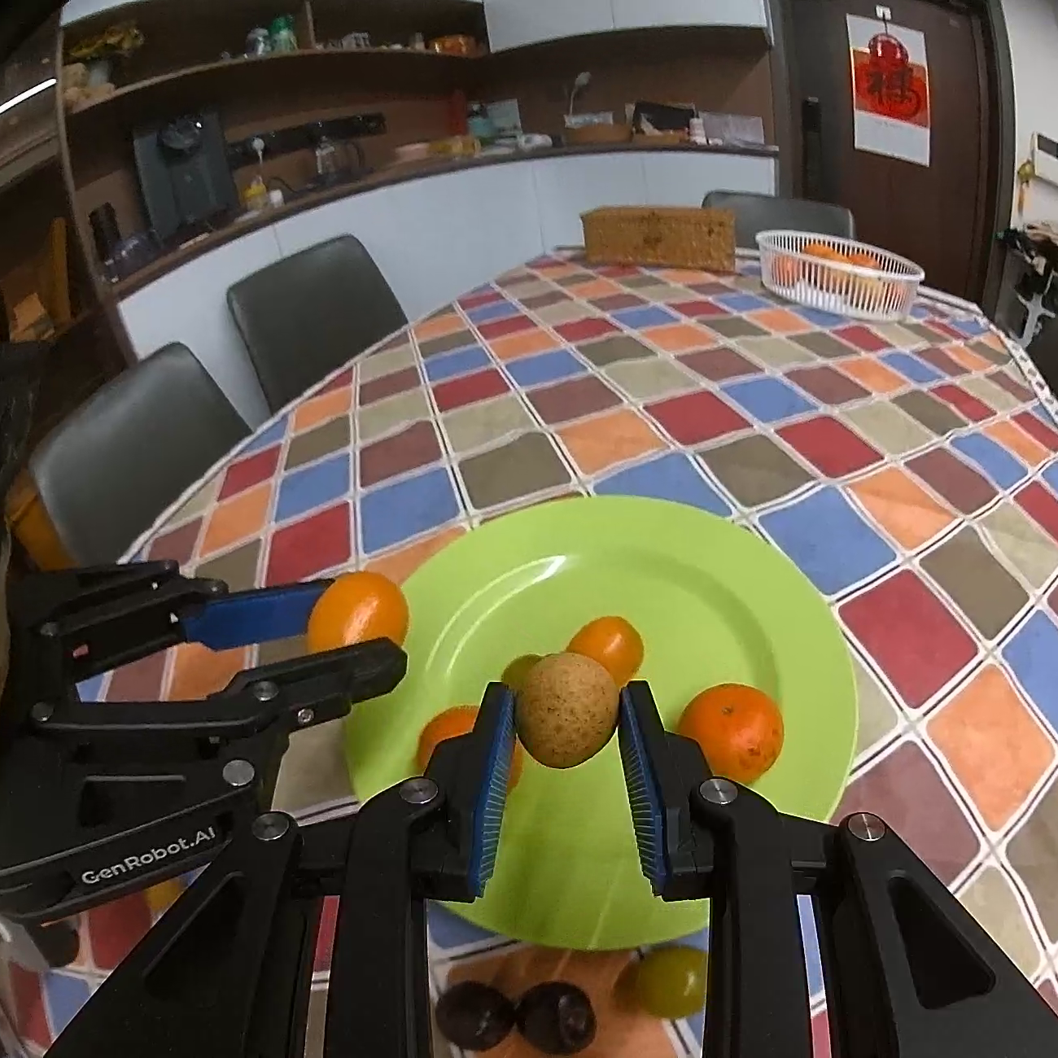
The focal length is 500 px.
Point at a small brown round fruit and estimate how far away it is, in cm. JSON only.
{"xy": [566, 714], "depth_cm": 10.9}
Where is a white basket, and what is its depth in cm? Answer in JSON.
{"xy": [859, 291], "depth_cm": 51.9}
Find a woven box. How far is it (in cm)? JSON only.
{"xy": [679, 237], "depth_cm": 66.8}
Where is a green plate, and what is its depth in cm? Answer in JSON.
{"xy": [719, 608], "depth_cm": 23.2}
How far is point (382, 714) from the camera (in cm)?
20.0
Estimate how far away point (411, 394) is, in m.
0.45
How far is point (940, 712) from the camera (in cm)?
18.2
